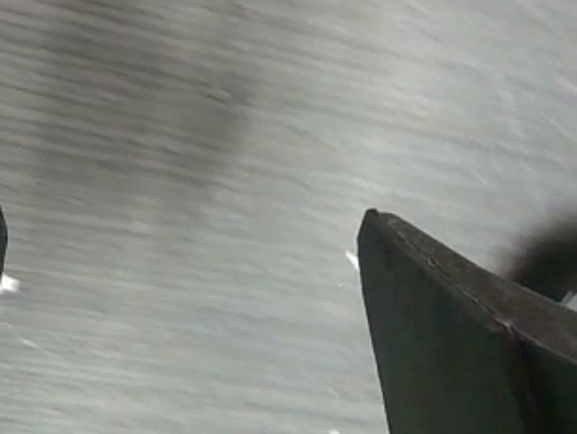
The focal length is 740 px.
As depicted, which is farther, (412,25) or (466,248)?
(466,248)

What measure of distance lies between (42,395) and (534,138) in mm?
153

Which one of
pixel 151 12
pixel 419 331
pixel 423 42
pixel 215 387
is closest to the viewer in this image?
pixel 419 331

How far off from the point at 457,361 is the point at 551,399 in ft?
0.081

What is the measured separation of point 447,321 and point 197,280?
10.6 cm

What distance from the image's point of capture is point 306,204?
0.661 ft

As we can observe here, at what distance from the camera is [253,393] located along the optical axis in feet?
0.723

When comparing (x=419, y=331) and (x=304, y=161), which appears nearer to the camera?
(x=419, y=331)

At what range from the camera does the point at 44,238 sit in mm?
185

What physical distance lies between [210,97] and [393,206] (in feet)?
0.199

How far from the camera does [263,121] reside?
0.621ft

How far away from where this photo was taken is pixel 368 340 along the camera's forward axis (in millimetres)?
224

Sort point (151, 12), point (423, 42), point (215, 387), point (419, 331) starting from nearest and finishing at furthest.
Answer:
point (419, 331)
point (151, 12)
point (423, 42)
point (215, 387)

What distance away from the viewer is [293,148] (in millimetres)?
194

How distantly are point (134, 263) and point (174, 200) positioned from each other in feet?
0.066

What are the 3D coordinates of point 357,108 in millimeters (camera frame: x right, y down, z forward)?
(18, -28, 195)

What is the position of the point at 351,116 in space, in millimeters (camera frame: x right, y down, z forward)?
(16, -27, 195)

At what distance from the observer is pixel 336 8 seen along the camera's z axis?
0.600 feet

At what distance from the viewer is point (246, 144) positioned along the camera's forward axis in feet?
0.624

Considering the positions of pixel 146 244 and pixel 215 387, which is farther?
pixel 215 387

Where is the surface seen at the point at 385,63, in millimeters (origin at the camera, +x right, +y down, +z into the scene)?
(25, -40, 192)

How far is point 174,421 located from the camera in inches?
8.54
